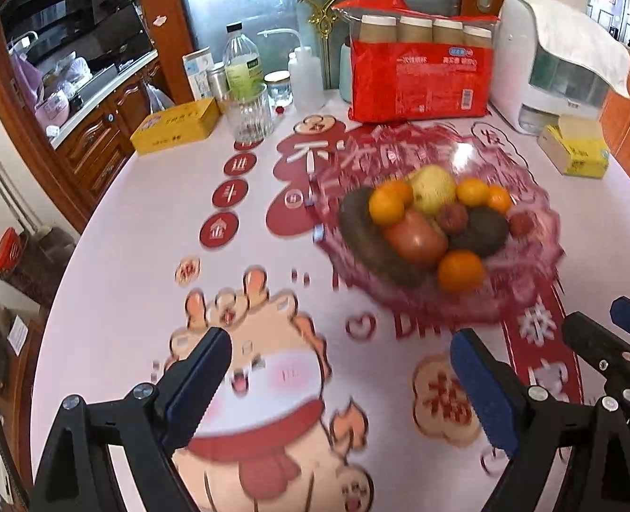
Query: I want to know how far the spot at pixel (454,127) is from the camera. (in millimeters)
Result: Its depth is about 455 mm.
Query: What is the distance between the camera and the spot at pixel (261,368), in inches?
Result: I'd say 10.2 in.
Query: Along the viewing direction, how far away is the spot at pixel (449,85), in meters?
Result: 0.409 m from the camera.
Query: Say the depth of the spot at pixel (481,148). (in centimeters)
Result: That's 31.4 cm.
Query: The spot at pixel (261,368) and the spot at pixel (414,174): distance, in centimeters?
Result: I get 25.8 cm.
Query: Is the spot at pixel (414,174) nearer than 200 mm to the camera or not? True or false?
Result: False.
